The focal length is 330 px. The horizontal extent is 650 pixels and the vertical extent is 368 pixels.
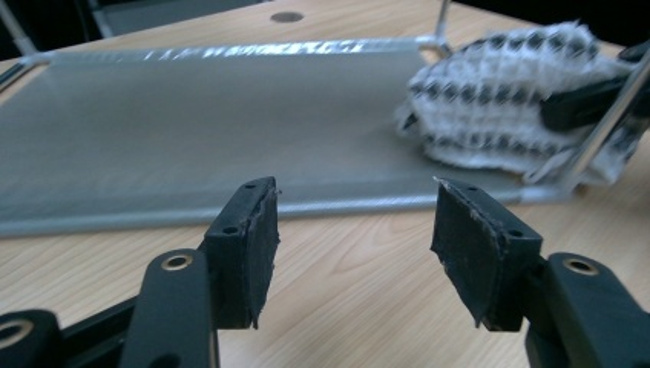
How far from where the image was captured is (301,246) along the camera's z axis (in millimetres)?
202

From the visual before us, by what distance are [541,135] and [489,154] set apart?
0.108 ft

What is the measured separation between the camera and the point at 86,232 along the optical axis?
0.689 ft

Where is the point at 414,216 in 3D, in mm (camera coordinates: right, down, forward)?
(58, 21, 218)

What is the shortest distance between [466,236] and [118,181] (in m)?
0.246

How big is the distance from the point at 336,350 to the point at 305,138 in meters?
0.170

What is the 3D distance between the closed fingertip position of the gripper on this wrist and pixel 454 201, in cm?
3.3

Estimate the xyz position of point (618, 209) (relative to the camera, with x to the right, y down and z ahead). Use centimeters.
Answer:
(19.6, 1.7, 22.1)

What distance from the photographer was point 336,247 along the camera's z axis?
200 millimetres

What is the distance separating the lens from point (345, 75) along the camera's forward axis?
360 mm

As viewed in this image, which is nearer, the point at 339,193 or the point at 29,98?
the point at 339,193

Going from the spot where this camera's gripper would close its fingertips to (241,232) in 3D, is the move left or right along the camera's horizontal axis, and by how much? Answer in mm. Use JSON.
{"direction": "left", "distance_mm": 28}

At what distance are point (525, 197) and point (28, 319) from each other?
25.5 cm

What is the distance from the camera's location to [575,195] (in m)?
0.230

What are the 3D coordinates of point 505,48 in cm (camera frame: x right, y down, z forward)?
(10.7, -8.1, 19.7)

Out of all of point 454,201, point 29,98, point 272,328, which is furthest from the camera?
point 29,98

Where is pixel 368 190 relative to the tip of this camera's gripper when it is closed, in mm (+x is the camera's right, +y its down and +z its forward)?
(21, 3, 123)

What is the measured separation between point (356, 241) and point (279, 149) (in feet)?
0.347

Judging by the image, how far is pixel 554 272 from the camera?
0.209ft

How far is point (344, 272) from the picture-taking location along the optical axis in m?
0.188

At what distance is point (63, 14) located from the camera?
1.356m

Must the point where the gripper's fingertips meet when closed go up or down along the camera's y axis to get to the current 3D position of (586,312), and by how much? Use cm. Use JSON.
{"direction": "down", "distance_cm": 1.9}

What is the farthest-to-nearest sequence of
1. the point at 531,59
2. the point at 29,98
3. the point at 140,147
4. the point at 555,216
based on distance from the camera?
the point at 29,98, the point at 140,147, the point at 555,216, the point at 531,59

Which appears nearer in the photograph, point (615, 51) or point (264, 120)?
point (264, 120)

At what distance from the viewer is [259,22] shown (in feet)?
1.590

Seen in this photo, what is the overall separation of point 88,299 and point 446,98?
0.245 metres
